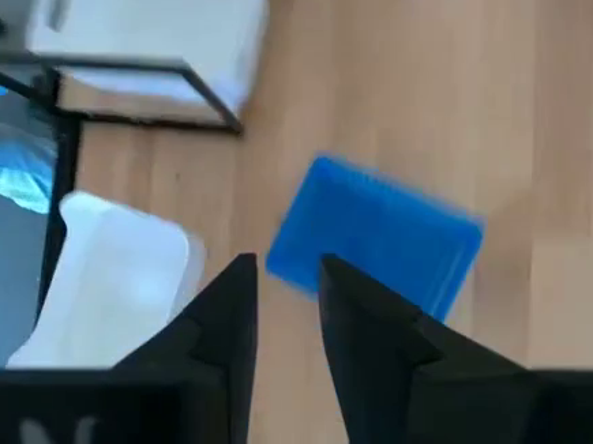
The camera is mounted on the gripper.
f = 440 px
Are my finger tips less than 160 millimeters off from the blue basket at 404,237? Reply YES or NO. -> NO
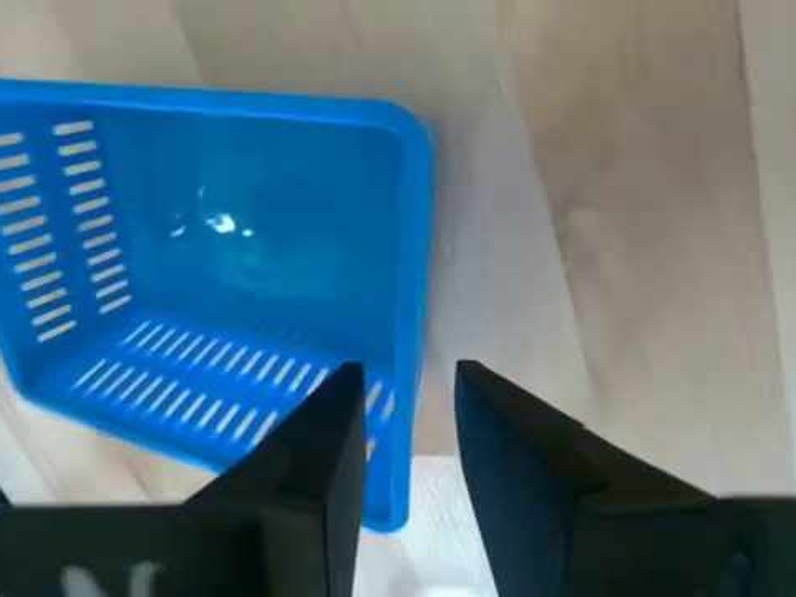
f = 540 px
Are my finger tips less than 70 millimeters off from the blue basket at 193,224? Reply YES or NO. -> NO
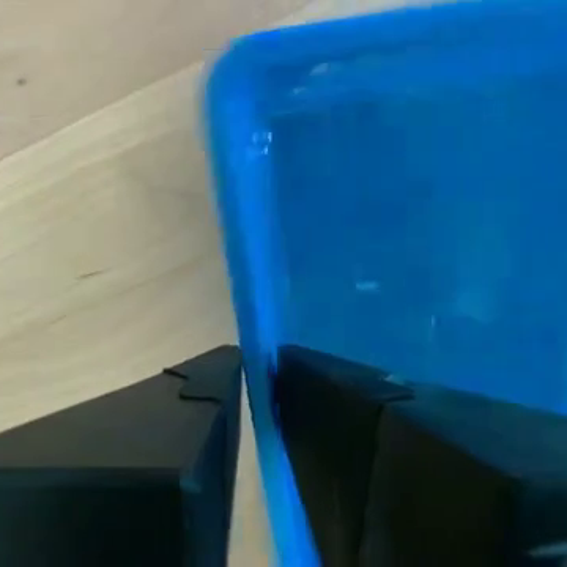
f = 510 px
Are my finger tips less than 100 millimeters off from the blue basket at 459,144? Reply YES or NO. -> YES
